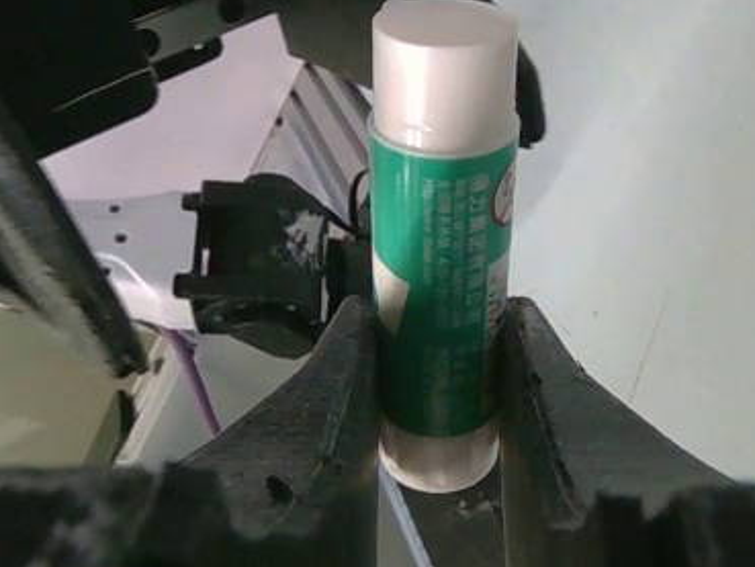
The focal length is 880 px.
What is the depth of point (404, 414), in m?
0.130
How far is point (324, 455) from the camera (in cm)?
8.3
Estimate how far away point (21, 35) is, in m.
0.161
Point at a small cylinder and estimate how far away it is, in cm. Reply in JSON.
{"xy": [442, 129], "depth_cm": 10.6}
